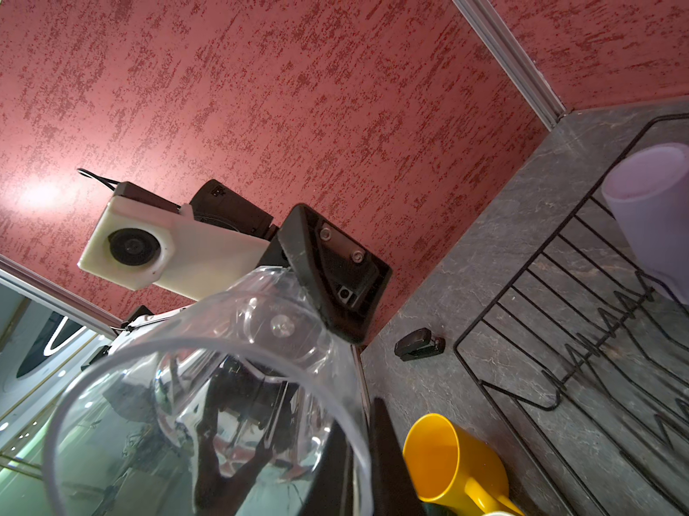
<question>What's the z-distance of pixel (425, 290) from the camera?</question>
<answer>About 67.6 centimetres.</answer>
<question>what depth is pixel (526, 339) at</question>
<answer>About 40.7 centimetres from the camera.</answer>
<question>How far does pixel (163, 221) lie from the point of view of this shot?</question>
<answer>Close to 15.3 centimetres.</answer>
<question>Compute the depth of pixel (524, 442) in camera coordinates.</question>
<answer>32.6 centimetres or so.</answer>
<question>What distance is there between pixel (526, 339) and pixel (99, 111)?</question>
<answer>Looks like 85.2 centimetres.</answer>
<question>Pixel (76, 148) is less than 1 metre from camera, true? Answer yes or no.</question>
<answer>yes</answer>
